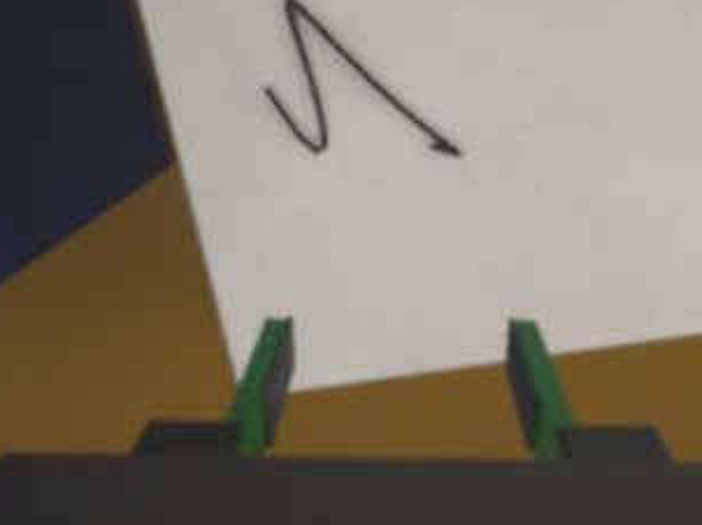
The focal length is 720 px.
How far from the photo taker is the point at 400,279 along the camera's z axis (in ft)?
1.21

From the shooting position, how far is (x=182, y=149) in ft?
1.16

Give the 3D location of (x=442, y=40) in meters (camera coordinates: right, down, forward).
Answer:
(0.043, -0.103, 0.329)

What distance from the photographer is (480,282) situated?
1.206ft

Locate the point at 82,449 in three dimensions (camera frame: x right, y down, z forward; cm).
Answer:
(-55.8, 39.0, 152.8)

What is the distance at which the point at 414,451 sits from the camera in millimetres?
1486

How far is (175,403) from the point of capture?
1.48 meters

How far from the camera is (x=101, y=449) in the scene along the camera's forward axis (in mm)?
1525

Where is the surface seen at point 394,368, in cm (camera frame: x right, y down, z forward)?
(2.3, 5.7, 38.7)

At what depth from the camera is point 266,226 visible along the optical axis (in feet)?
1.20

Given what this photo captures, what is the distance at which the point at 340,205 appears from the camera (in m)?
0.36

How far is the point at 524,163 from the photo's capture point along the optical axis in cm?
34.6
